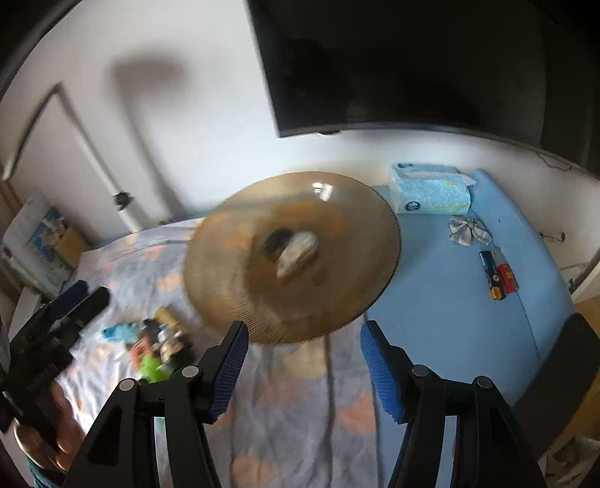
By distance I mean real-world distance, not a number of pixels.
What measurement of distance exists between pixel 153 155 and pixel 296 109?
12.01 inches

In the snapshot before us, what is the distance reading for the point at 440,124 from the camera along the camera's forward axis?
20.6cm

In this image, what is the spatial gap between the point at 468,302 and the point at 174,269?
45.3 centimetres

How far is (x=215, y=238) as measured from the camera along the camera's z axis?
0.315m

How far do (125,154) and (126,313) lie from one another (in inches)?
12.18

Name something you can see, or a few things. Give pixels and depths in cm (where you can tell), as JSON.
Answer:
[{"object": "crumpled wrapper", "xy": [468, 231], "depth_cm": 28.7}, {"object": "blue-patterned label", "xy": [297, 253], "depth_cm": 31.0}, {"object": "ribbed amber glass plate", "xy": [337, 300]}, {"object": "tissue box", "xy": [429, 193], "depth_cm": 30.8}]

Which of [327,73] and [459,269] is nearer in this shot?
[327,73]

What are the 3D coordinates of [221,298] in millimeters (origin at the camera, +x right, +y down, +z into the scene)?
(-99, 40, 270)

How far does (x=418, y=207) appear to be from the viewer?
325 millimetres

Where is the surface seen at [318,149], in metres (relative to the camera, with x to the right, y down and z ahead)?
(0.026, -0.190, 0.345)

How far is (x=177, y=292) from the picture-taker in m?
0.326

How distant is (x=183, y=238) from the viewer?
386 mm

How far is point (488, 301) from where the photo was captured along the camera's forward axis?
0.749 ft

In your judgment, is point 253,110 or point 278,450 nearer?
point 278,450

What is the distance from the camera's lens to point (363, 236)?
290 millimetres

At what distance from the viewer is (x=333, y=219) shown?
0.335 metres

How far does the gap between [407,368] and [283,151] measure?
36.4cm
